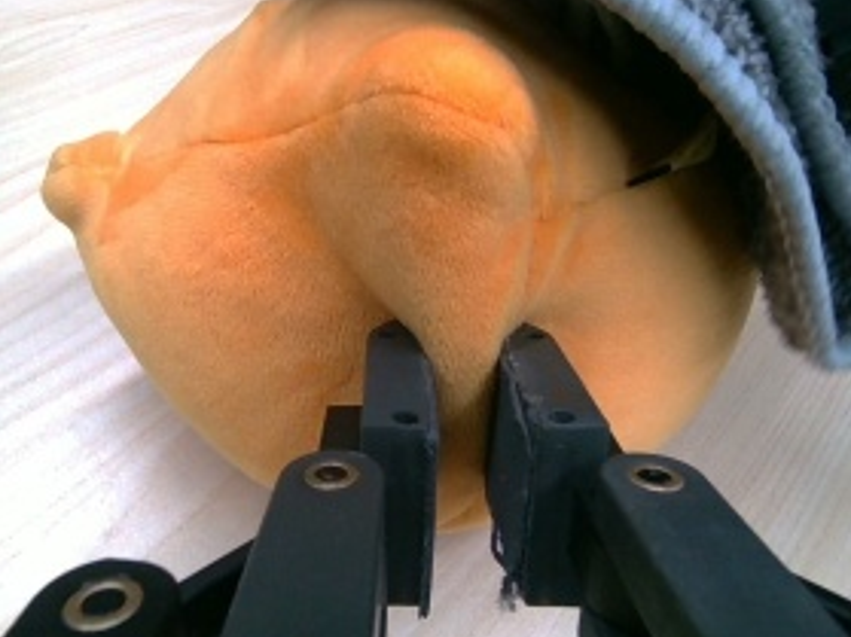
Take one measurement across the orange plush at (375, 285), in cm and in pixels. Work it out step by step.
Real size ≈ 10.5 cm
Edges: (188, 419), (642, 94)
Size in pixels = √((642 - 188)² + (419 - 94)²) = 558 px
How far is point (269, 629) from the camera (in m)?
0.051
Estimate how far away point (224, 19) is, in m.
0.269
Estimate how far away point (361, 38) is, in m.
0.096
